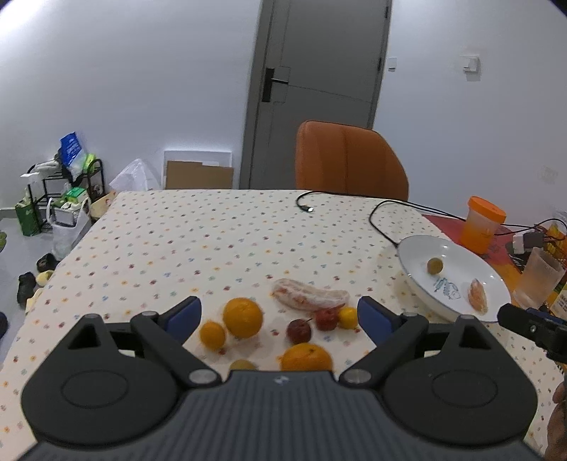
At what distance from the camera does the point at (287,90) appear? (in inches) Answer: 59.2 inches
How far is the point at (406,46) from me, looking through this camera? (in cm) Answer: 119.2 centimetres
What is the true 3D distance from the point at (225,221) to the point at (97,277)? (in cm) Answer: 22.8 centimetres
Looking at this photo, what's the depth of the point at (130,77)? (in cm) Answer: 125.3 centimetres
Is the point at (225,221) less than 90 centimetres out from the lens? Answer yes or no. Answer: yes
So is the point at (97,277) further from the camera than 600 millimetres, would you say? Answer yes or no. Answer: no
